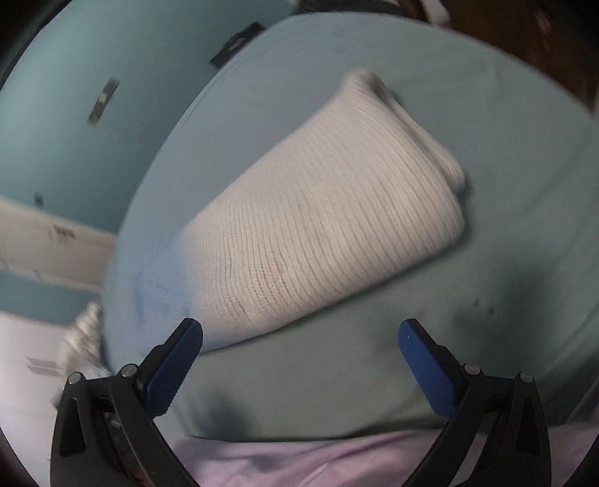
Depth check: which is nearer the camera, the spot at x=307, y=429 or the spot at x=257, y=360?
The spot at x=307, y=429.
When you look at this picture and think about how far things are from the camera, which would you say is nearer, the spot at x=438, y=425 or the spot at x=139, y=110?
The spot at x=438, y=425.
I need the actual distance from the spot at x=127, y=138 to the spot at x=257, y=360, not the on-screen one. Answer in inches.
About 70.8 in.
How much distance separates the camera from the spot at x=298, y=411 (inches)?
About 8.6 in.
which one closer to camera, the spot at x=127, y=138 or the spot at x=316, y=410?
The spot at x=316, y=410.
